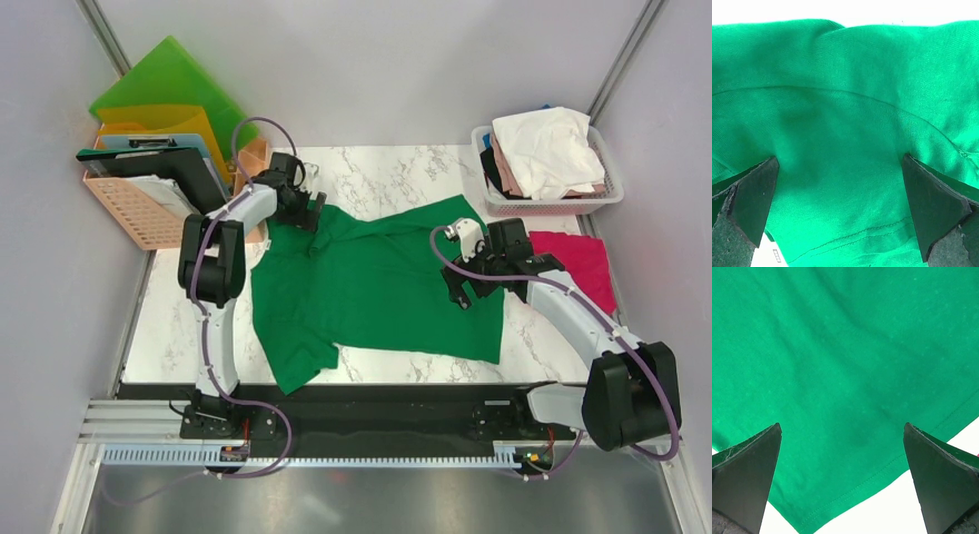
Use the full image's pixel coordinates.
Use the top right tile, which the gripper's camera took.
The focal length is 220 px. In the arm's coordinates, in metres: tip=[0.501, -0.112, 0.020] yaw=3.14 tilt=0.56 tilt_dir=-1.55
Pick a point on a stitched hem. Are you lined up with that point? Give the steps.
Stitched hem: pixel (844, 238)
Going straight down, the gripper lands at: (839, 161)
Error right in the picture ≈ 0.004 m
Error up in the picture ≈ -0.069 m
Picture right, in the arm's axes = (cos(yaw), sin(yaw)) = (cos(3.14), sin(3.14)) = (-1.000, 0.002)
Picture up, in the arm's axes = (-sin(yaw), cos(yaw)) = (-0.002, -1.000)
Move = error right * picture right + error up * picture up = 0.004 * (-1.000, 0.002) + (-0.069) * (-0.002, -1.000) = (-0.004, 0.069) m
New position = tip + move = (0.501, -0.112) + (-0.004, 0.069) = (0.497, -0.043) m
Distance to move = sqrt((-0.004)^2 + 0.069^2) = 0.069 m
Lined up (within 0.02 m)? 0.069 >= 0.02, so no
